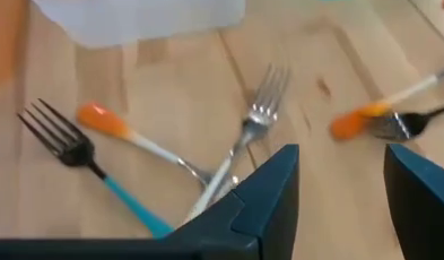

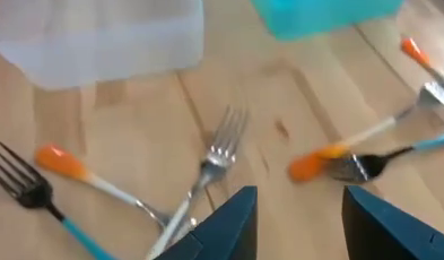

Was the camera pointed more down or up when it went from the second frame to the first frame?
down
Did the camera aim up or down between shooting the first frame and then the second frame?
up
